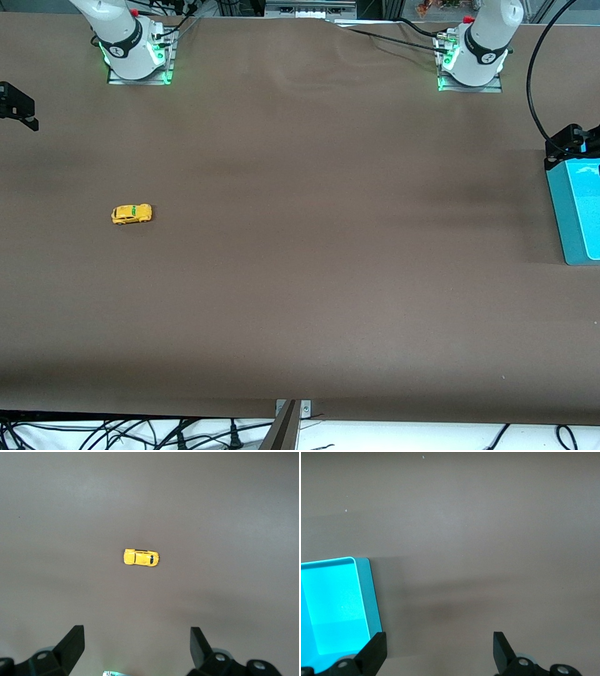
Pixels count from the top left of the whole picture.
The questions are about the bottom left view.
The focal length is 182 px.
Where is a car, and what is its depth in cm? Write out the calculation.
Location: (141, 557)
Opposite edges: (123, 556), (158, 559)
Span in pixels = sqrt((158 - 123)**2 + (559 - 556)**2) = 35 px
True span ~ 10.9 cm
Depth = focal length * true span / span in pixels = 182 * 10.9 / 35 = 56.7 cm
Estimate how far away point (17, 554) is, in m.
0.583
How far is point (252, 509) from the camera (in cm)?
52.5
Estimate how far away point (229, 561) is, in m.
0.555
